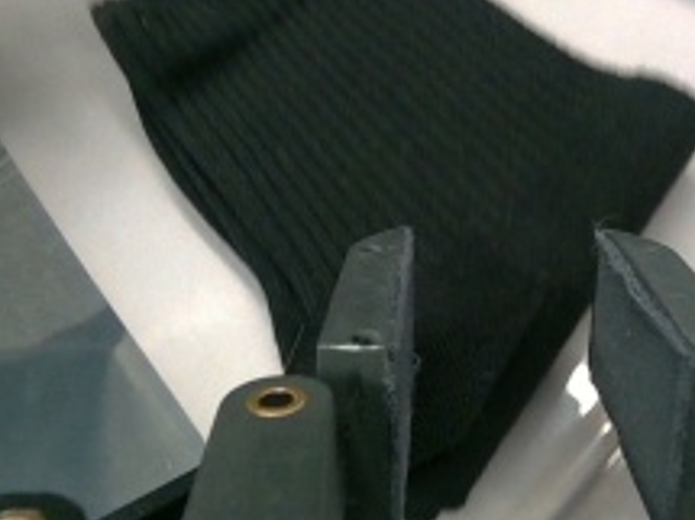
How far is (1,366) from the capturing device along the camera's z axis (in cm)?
16.9

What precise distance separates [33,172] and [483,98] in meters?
0.121

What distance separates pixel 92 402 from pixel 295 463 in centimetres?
10.5

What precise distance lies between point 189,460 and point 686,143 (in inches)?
4.54

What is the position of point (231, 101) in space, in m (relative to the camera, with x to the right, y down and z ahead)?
(-0.028, -0.039, 0.178)

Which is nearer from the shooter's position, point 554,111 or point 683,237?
point 683,237

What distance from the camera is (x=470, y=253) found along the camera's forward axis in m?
0.131

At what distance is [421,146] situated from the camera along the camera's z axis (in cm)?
15.5

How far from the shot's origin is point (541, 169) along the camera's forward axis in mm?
143

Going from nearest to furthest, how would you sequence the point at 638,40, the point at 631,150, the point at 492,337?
the point at 492,337
the point at 631,150
the point at 638,40

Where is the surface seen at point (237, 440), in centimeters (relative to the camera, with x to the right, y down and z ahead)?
(-1.0, 1.7, 6.7)

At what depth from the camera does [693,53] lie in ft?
0.497

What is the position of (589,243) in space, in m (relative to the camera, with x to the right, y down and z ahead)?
(0.042, -0.003, 0.118)

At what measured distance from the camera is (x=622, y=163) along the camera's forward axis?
0.449ft

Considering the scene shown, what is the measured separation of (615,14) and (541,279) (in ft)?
0.282

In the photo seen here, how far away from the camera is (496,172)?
0.147m

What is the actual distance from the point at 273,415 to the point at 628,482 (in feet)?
0.242

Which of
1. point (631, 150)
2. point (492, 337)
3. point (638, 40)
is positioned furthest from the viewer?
point (638, 40)

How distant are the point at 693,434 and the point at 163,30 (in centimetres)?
16.3

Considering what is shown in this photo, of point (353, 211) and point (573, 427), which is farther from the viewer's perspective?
point (353, 211)

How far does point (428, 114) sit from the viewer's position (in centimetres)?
15.9

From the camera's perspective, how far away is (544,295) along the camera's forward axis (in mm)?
117
